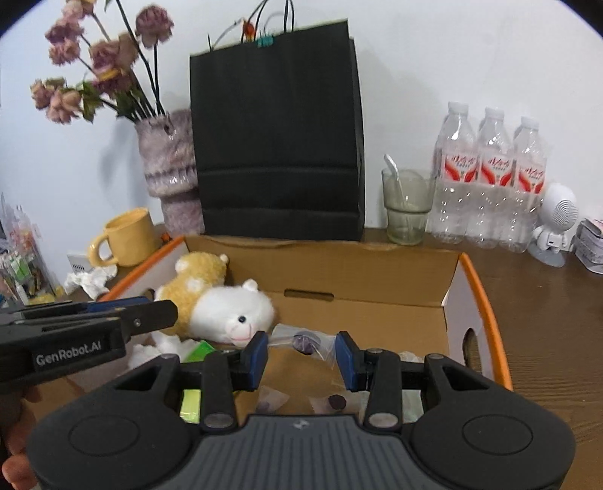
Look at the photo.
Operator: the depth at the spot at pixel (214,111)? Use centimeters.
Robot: about 35.1 cm
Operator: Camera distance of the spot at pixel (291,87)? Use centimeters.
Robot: about 30.6 cm
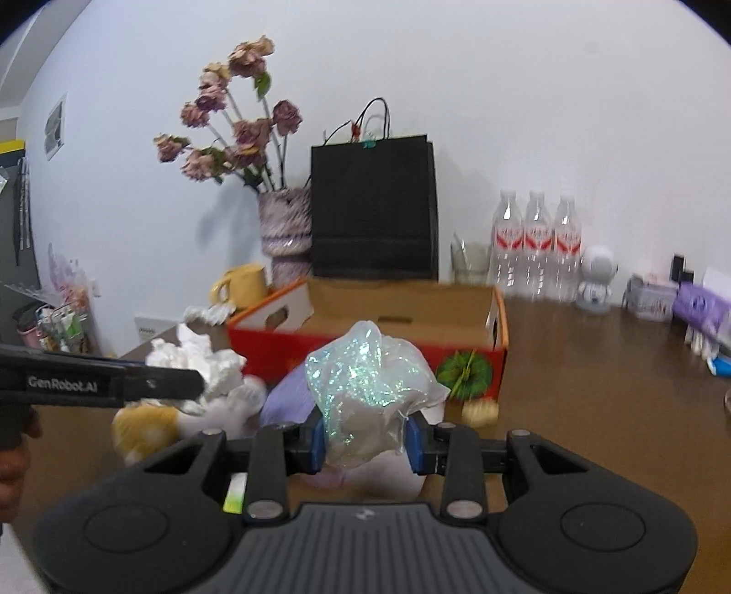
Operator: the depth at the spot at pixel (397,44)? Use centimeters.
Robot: about 56.3 cm
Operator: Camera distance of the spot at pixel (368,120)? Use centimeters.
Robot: about 66.3 cm
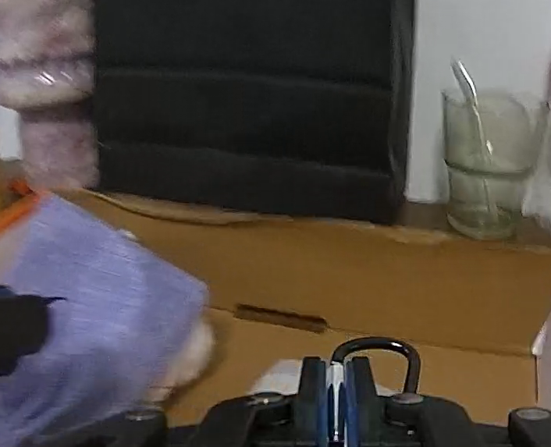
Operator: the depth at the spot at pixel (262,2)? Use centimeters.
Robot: about 39.3 cm
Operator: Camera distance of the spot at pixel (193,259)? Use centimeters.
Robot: about 35.8 cm
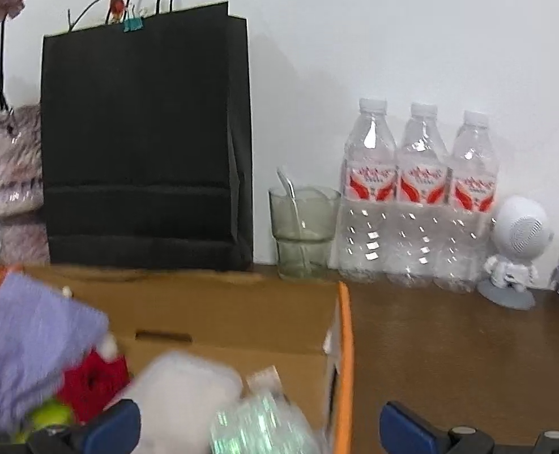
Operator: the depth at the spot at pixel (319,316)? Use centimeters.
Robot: about 35.5 cm
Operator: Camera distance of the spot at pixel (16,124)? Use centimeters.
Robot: about 47.0 cm
